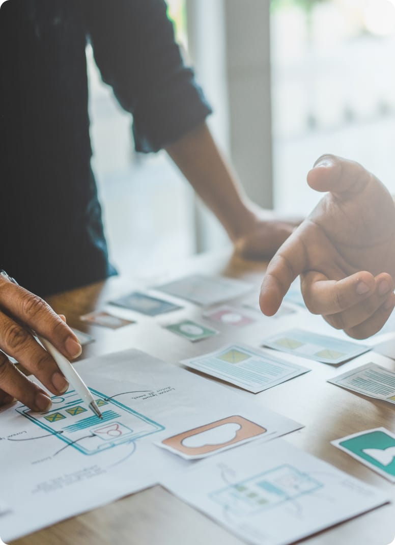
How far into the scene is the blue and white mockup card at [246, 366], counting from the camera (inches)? 38 inches
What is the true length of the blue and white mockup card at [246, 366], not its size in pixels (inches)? 5 inches
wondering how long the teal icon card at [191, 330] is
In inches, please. 2 inches
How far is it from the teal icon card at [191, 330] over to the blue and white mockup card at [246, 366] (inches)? 5 inches
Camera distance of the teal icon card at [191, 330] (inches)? 43 inches
